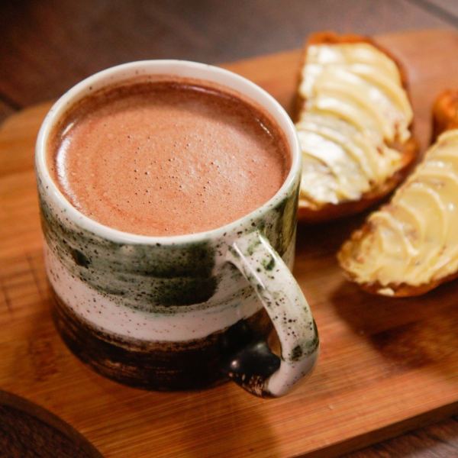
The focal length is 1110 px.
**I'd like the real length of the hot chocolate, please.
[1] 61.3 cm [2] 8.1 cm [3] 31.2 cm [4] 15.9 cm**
[2] 8.1 cm

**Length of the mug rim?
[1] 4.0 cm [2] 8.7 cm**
[2] 8.7 cm

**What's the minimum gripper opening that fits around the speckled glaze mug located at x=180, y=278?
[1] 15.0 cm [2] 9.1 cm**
[2] 9.1 cm

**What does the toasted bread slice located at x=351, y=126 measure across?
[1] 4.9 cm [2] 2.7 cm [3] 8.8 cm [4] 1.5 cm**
[1] 4.9 cm

